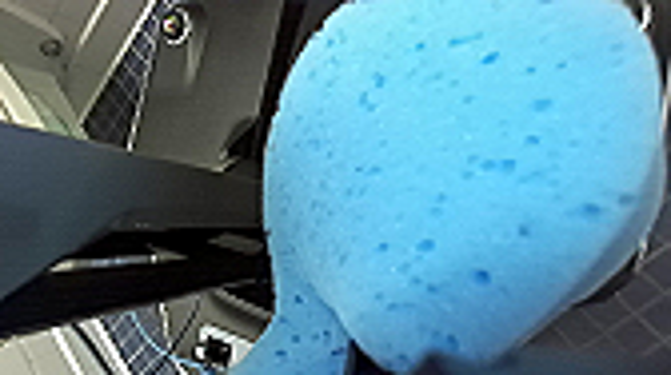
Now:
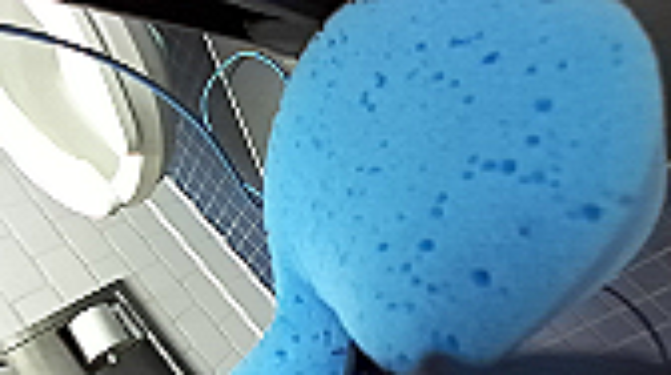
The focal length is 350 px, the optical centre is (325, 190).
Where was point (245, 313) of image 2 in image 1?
out of view
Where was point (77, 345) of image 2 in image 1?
out of view
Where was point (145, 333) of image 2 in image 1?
out of view
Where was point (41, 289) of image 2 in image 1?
out of view
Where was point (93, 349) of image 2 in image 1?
out of view
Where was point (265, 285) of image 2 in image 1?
out of view
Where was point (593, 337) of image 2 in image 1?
out of view
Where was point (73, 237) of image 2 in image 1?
out of view
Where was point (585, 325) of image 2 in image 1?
out of view
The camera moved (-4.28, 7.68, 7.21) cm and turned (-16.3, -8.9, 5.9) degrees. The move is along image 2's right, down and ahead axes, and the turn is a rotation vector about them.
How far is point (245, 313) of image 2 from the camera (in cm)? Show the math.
Match in image 1: out of view, so can't triangulate
Estimated depth ≈ 96.7 cm
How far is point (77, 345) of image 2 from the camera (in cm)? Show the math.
Match in image 1: out of view, so can't triangulate
Estimated depth ≈ 78.6 cm
